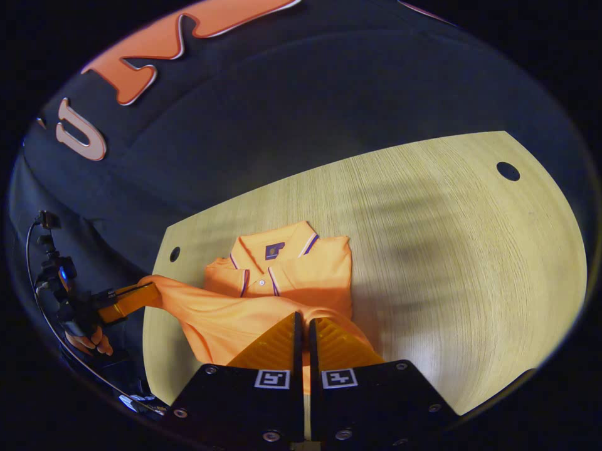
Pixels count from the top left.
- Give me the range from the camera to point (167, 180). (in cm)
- 43.0 centimeters
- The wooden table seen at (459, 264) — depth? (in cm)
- 19.1 centimeters
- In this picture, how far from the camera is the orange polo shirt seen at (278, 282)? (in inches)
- 11.5 inches
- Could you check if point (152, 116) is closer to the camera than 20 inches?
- Yes
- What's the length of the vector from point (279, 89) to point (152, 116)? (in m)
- 0.244 meters
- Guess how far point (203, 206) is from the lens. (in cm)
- 54.7 centimeters
